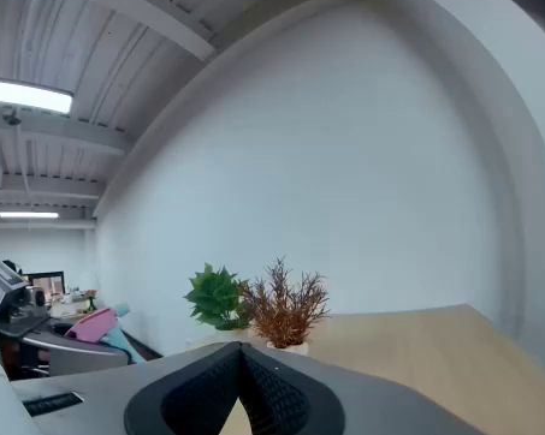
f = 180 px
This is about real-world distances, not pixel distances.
The straight-line distance between pixel <140, 275> and pixel <333, 183> is 2040 millimetres.
From the lens, pixel <327, 90> is about 916 millimetres away.
From the viewpoint of this photo, pixel <412, 220> is 690 millimetres away.
From the look of it, pixel <220, 203> is 1132 millimetres from the camera.
Relative to the camera, pixel <130, 155> is deeper than pixel <333, 183> by 984 millimetres.
Measured from the camera, pixel <157, 212> is 1486 millimetres away.
The segment joining pixel <130, 155> and pixel <157, 212> has a length of 1061 millimetres.
In camera coordinates, pixel <140, 275> has a depth of 1602 millimetres.
